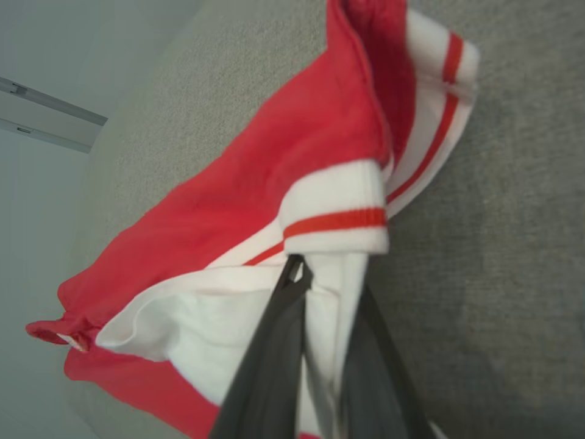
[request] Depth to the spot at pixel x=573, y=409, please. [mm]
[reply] 74 mm
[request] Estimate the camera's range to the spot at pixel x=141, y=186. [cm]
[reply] 28.8 cm
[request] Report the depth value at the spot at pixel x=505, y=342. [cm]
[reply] 8.6 cm
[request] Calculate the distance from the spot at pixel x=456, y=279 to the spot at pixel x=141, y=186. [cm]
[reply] 27.7 cm
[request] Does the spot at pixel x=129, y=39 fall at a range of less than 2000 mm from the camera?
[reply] yes
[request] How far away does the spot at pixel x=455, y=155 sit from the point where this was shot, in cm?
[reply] 10.1 cm
